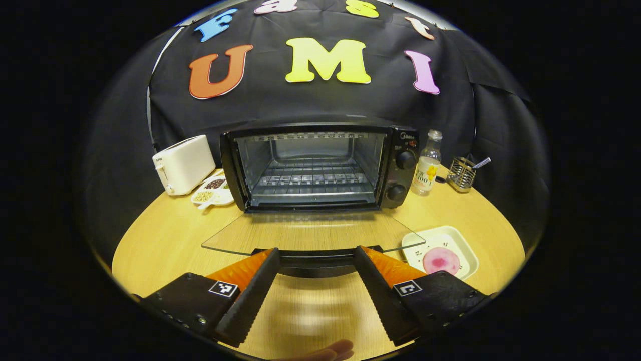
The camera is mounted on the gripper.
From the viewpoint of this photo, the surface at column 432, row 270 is 6.7 inches away.
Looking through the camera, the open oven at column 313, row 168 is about 17.0 inches away.
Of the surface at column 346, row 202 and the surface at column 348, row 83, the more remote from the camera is the surface at column 348, row 83.
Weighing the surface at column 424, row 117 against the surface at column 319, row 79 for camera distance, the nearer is the surface at column 319, row 79.
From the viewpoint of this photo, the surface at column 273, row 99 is 21.6 inches away.
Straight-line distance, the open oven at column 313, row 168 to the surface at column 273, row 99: 15.6 inches.
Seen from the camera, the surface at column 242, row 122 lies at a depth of 22.5 inches.
